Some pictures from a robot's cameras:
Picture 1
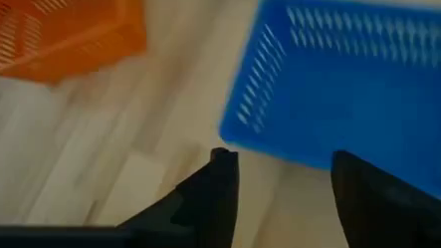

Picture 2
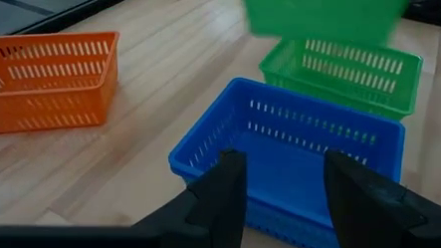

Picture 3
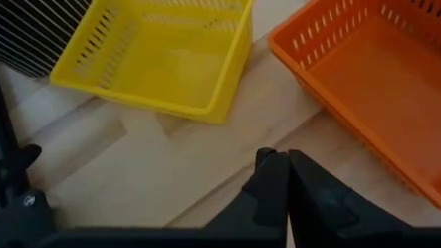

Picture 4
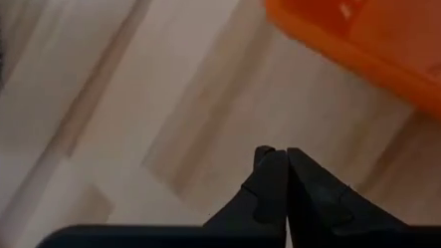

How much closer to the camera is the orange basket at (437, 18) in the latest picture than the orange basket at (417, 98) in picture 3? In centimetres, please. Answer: 11.6 cm.
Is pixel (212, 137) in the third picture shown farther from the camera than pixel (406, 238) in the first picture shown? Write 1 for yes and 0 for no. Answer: 1
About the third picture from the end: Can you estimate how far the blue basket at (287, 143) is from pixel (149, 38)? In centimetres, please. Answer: 29.3 cm.
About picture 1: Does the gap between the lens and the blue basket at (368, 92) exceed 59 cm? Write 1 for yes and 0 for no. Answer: 0
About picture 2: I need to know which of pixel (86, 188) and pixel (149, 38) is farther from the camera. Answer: Pixel (149, 38).
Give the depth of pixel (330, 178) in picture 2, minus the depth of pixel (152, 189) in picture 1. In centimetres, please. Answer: -18.7 cm.
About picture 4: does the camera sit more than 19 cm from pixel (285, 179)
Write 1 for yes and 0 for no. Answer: 0
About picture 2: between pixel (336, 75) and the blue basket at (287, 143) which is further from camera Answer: Pixel (336, 75).
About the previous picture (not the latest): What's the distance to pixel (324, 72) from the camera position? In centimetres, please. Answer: 26.3 cm.
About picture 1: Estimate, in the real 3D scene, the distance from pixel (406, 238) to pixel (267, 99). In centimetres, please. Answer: 20.8 cm.
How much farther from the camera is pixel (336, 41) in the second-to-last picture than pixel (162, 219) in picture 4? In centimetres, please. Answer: 9.0 cm.
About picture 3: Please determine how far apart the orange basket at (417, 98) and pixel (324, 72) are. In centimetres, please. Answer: 7.5 cm.
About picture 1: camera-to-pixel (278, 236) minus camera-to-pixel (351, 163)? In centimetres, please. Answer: 14.8 cm.
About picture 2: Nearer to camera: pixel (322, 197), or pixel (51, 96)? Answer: Pixel (322, 197).
